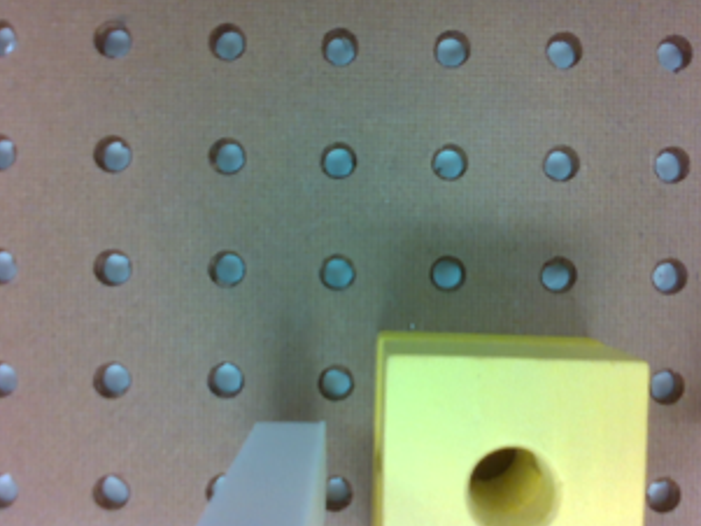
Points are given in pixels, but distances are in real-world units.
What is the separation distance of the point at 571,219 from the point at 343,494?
82mm

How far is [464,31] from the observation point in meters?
0.161

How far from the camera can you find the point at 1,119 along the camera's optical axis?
0.527ft

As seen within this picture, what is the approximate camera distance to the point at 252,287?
0.162m

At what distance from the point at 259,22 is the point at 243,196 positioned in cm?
3.9

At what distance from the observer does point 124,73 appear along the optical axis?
16.1cm

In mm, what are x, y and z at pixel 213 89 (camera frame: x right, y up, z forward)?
(-31, 39, 161)

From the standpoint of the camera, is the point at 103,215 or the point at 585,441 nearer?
the point at 585,441

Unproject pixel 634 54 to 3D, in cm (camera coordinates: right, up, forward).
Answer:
(6.4, 4.7, 16.2)

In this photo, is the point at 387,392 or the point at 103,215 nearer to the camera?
the point at 387,392

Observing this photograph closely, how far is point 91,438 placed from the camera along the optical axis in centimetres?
16.3

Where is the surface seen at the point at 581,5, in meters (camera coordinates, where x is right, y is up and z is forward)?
(0.052, 0.058, 0.162)

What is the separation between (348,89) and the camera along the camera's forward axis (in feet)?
0.529

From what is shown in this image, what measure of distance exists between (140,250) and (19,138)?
0.118 feet

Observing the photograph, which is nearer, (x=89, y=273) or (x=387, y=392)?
(x=387, y=392)

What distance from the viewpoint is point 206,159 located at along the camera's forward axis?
16.1 centimetres

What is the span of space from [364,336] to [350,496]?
37 millimetres

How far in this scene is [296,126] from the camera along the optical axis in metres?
0.161

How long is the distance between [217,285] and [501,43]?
84mm

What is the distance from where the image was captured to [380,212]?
162mm

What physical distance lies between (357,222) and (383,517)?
2.50 inches
